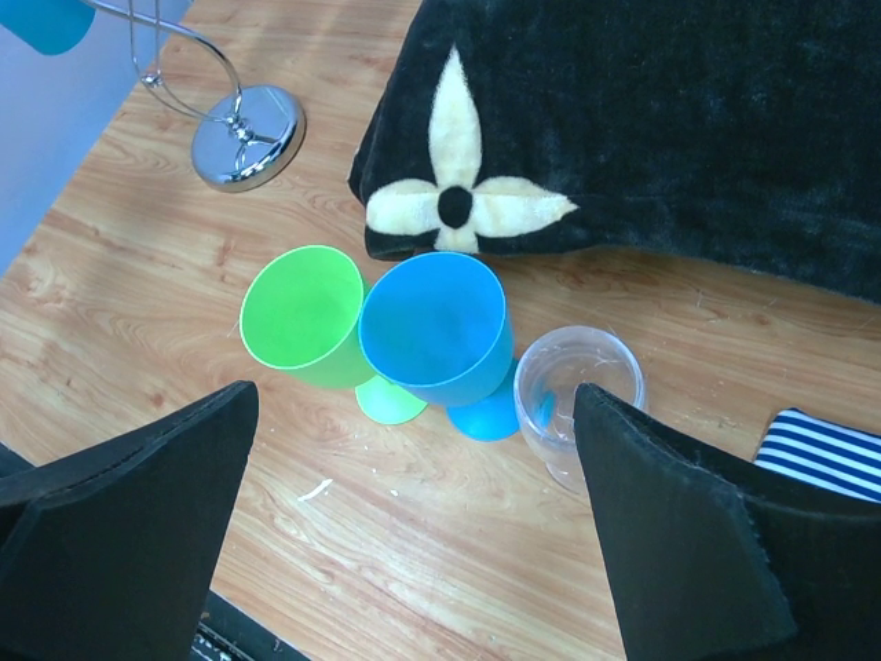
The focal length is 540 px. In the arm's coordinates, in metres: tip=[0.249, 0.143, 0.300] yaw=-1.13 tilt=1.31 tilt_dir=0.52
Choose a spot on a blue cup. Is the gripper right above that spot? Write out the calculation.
Blue cup: pixel (435, 331)
Going straight down, the gripper lands at: (533, 507)
Gap right in the picture ≈ -0.046 m
Gap up in the picture ≈ 0.105 m
Picture right, in the arm's axes = (cos(yaw), sin(yaw)) = (cos(-1.13), sin(-1.13)) = (0.427, -0.904)
Picture up, in the arm's axes = (-sin(yaw), cos(yaw)) = (0.904, 0.427)
Move = gap right * picture right + gap up * picture up = -0.046 * (0.427, -0.904) + 0.105 * (0.904, 0.427) = (0.075, 0.086) m
Target = tip + move = (0.249, 0.143) + (0.075, 0.086) = (0.324, 0.229) m
Distance to move = sqrt(0.075^2 + 0.086^2) = 0.114 m
Lined up (within 0.02 m)? 0.114 >= 0.02, so no
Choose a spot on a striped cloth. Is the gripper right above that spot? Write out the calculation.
Striped cloth: pixel (836, 457)
Going straight down, the gripper lands at: (533, 507)
Gap right in the picture ≈ 0.199 m
Gap up in the picture ≈ 0.022 m
Picture right, in the arm's axes = (cos(yaw), sin(yaw)) = (cos(-1.13), sin(-1.13)) = (0.427, -0.904)
Picture up, in the arm's axes = (-sin(yaw), cos(yaw)) = (0.904, 0.427)
Move = gap right * picture right + gap up * picture up = 0.199 * (0.427, -0.904) + 0.022 * (0.904, 0.427) = (0.105, -0.171) m
Target = tip + move = (0.249, 0.143) + (0.105, -0.171) = (0.354, -0.028) m
Distance to move = sqrt(0.105^2 + (-0.171)^2) = 0.201 m
Lined up (within 0.02 m)? 0.201 >= 0.02, so no
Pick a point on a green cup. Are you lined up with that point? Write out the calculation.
Green cup: pixel (304, 302)
Going straight down, the gripper lands at: (533, 507)
Gap right in the picture ≈ -0.132 m
Gap up in the picture ≈ 0.126 m
Picture right, in the arm's axes = (cos(yaw), sin(yaw)) = (cos(-1.13), sin(-1.13)) = (0.427, -0.904)
Picture up, in the arm's axes = (-sin(yaw), cos(yaw)) = (0.904, 0.427)
Move = gap right * picture right + gap up * picture up = -0.132 * (0.427, -0.904) + 0.126 * (0.904, 0.427) = (0.058, 0.173) m
Target = tip + move = (0.249, 0.143) + (0.058, 0.173) = (0.307, 0.316) m
Distance to move = sqrt(0.058^2 + 0.173^2) = 0.182 m
Lined up (within 0.02 m)? 0.182 >= 0.02, so no
